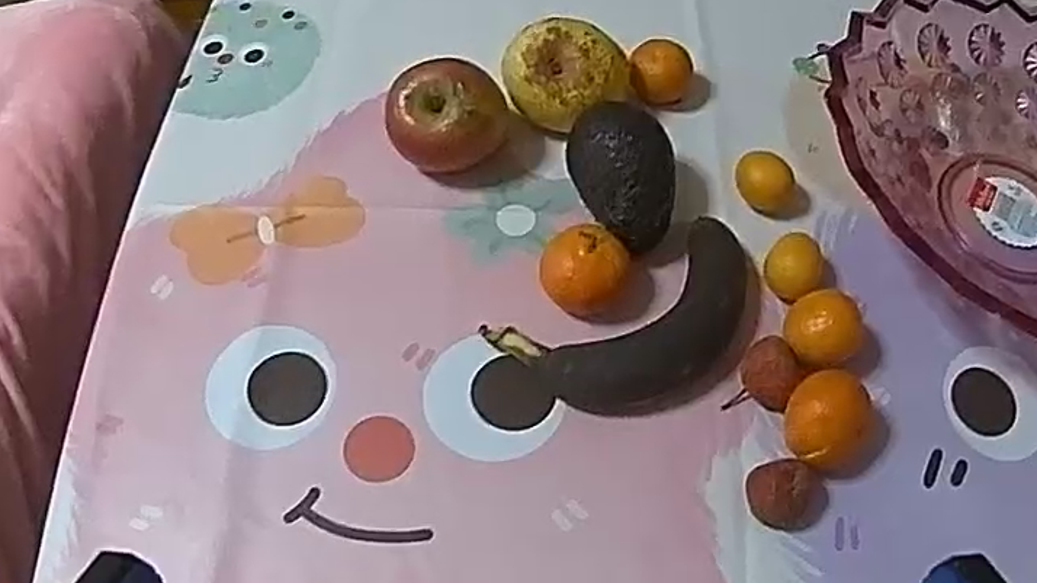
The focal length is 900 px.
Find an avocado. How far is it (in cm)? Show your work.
Position in the image: (620, 154)
Endpoints: (588, 107), (664, 231)
Apparent size = sqrt((664 - 588)**2 + (231 - 107)**2) = 145 px
True size ~ 7.5 cm
Distance = focal length * true size / apparent size = 900 * 7.5 / 145 = 46.6 cm
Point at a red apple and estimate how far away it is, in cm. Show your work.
Position in the image: (443, 108)
Endpoints: (392, 141), (500, 88)
Apparent size = sqrt((500 - 392)**2 + (141 - 88)**2) = 120 px
True size ~ 6.4 cm
Distance = focal length * true size / apparent size = 900 * 6.4 / 120 = 48.0 cm
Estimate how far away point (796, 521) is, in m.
0.391
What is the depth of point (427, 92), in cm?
46.4
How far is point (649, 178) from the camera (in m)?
0.444
